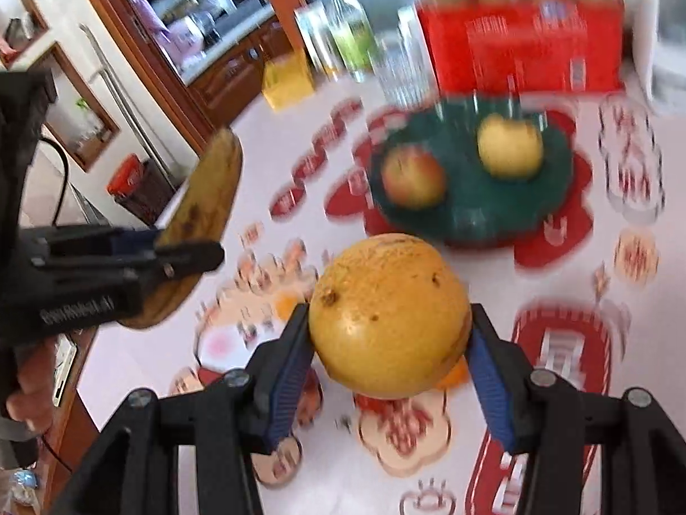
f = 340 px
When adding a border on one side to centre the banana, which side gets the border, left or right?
Left

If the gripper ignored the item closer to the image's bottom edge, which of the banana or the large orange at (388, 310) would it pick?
The banana

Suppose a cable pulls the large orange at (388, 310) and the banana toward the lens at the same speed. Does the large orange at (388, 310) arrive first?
Yes

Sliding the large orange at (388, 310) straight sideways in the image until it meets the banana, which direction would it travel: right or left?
Left

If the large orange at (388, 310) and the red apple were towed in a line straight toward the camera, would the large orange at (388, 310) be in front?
Yes

